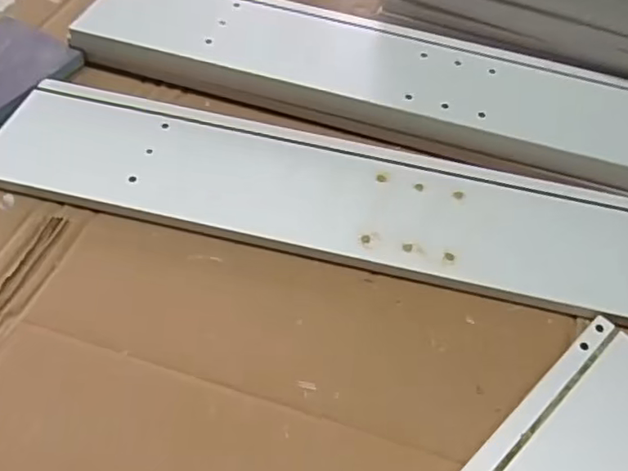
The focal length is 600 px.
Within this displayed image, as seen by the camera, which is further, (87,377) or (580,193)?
(580,193)

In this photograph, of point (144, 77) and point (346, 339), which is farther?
point (144, 77)

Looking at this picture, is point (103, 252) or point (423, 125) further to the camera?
point (423, 125)

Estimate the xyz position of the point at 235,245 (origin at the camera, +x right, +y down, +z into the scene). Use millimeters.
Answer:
(-59, 8, 456)

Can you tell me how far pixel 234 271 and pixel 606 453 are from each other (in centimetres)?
27.3

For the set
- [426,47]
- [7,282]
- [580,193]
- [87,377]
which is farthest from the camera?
[426,47]

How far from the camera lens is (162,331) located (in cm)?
41.4

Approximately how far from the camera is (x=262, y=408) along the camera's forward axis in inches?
15.02

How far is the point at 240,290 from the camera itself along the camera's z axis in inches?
17.07

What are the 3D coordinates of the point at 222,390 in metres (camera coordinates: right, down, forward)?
(-0.059, 0.100, 0.390)

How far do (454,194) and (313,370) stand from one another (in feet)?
0.619

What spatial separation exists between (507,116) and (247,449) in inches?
13.59

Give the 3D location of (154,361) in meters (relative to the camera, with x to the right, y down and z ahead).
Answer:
(-0.105, 0.084, 0.402)

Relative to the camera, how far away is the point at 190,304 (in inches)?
16.76

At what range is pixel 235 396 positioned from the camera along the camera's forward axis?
0.387m

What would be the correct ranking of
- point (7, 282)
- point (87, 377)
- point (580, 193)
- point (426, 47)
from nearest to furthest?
point (87, 377) → point (7, 282) → point (580, 193) → point (426, 47)

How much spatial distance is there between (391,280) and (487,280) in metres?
0.073

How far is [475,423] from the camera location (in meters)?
0.380

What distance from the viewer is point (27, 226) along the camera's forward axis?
18.32 inches

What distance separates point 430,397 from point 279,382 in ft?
0.327

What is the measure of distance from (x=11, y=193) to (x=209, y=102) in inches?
7.15

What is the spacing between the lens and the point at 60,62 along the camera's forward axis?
22.68 inches

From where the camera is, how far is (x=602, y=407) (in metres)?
0.368
